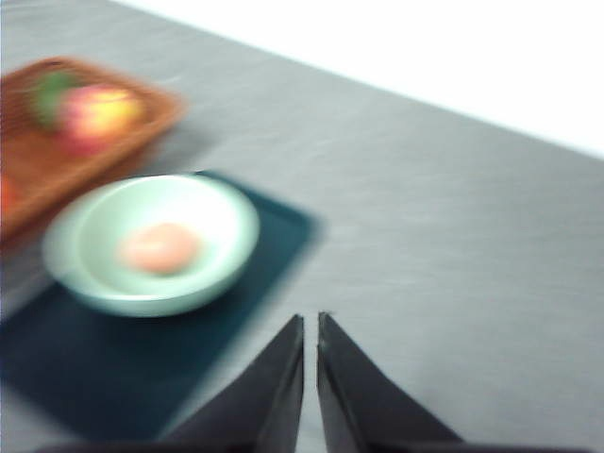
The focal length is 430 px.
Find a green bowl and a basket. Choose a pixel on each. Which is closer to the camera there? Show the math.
Green bowl: at (82, 240), depth: about 34.4 cm
Basket: at (42, 159), depth: about 44.7 cm
Compare the depths: 34.4 < 44.7
Closer to the camera: green bowl
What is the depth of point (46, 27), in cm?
69.3
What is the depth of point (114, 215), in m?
0.364
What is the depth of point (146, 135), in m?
0.426
